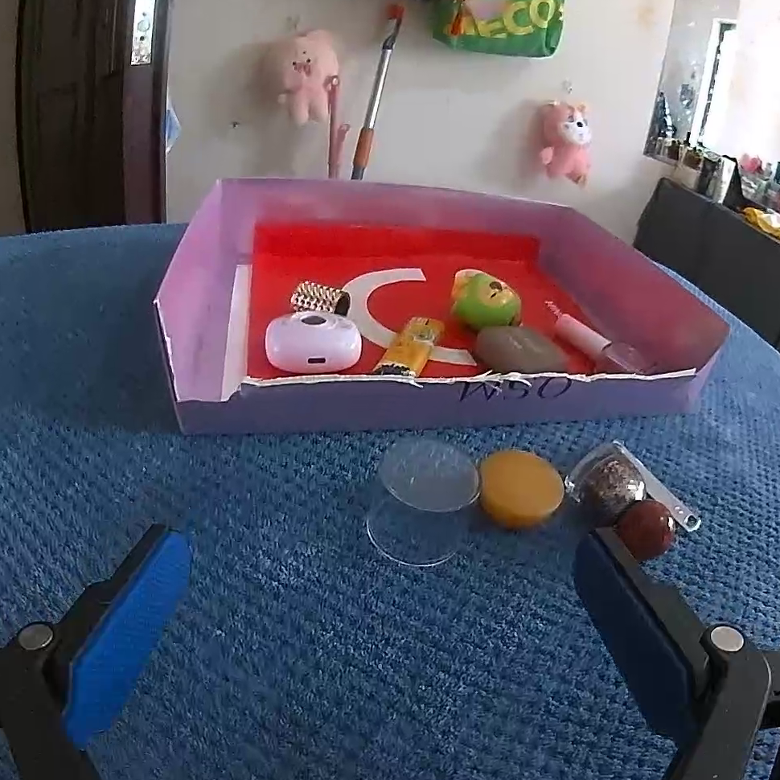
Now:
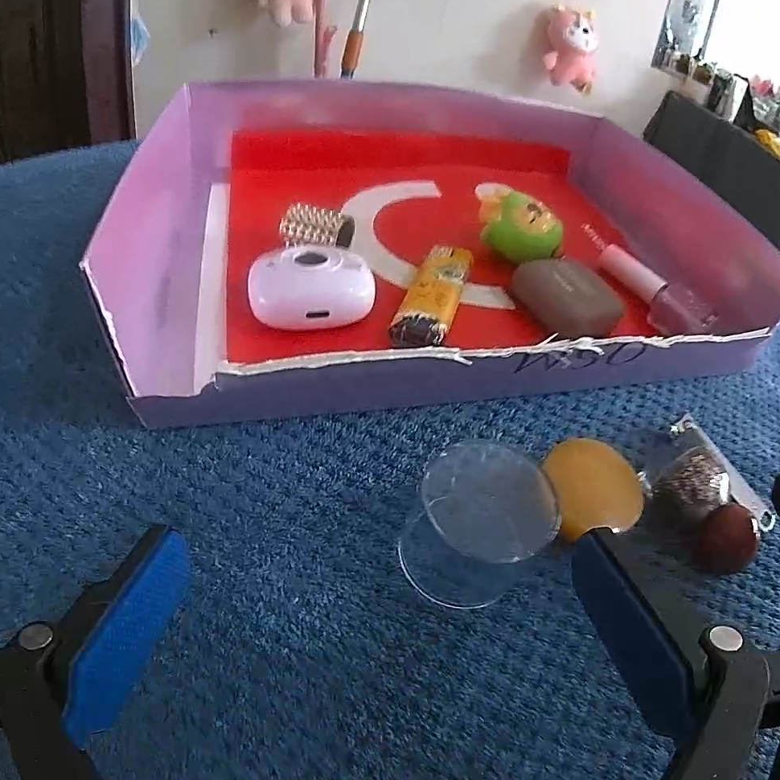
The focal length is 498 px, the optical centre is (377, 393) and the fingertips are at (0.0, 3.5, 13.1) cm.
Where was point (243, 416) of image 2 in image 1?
[257, 428]
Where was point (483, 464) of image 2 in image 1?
[431, 456]
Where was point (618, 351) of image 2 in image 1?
[546, 384]
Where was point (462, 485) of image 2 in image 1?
[410, 464]
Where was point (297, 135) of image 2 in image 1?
[309, 227]
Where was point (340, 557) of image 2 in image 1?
[322, 525]
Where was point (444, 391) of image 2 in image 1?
[408, 416]
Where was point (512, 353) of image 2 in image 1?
[455, 381]
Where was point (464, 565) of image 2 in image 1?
[414, 533]
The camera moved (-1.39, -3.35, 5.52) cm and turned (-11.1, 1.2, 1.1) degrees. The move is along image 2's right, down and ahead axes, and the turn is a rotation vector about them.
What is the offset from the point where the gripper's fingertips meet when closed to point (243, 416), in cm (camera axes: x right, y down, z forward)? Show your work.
In image 1: (257, 428)
Lens distortion: small
With the camera's turn undone = (257, 428) rotated by (11.1, -1.2, -1.1) degrees = (245, 334)
Disparity in y = 334 − 416 = -82 px
Pixels from centre = 334 − 393 = -59 px
Depth = (focal length × move down − pixels from centre × move ahead) / disparity = (498 × (-3.35) − (-59) × 5.52) / (-82) = (-1668.3 − (-325.68)) / (-82) = -1342.62 / (-82) = 16.4 cm
Right of the camera = (x − centre x) × depth / focal length = (243 − 377) × 16.4 / 498 = -4.4 cm
Down from the camera = (y − centre y) × depth / focal length = (416 − 393) × 16.4 / 498 = 0.8 cm
From the fingertips = (right, down, depth) − fingertips = (-4.4, 0.8, 16.4) − (0.0, 3.5, 13.1) = (-4.4, -2.7, 3.3) cm
Between the fingers? no
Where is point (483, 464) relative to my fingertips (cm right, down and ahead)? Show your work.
In image 1: (431, 456)
Lens distortion: small
With the camera's turn undone = (431, 456) rotated by (11.1, -1.2, -1.1) degrees = (420, 358)
Disparity in y = 358 − 464 = -106 px
Pixels from centre = 358 − 393 = -35 px
Depth = (focal length × move down − pixels from centre × move ahead) / disparity = (498 × (-3.35) − (-35) × 5.52) / (-106) = (-1668.3 − (-193.2)) / (-106) = -1475.1 / (-106) = 13.9 cm
Right of the camera = (x − centre x) × depth / focal length = (483 − 377) × 13.9 / 498 = 3.0 cm
Down from the camera = (y − centre y) × depth / focal length = (464 − 393) × 13.9 / 498 = 2.0 cm
From the fingertips = (right, down, depth) − fingertips = (3.0, 2.0, 13.9) − (0.0, 3.5, 13.1) = (3.0, -1.5, 0.8) cm
Between the fingers? maybe
